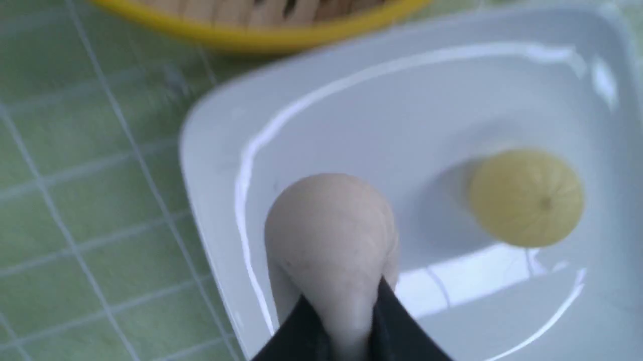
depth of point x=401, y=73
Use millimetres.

Close to 254 mm.

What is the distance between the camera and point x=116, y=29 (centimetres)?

23.6 cm or so.

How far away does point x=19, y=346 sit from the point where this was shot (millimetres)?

It's roughly 244 mm from the lens.

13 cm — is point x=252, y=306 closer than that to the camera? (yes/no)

No

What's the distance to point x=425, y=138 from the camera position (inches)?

Looks like 10.3 in.

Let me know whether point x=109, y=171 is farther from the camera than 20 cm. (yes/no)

Yes

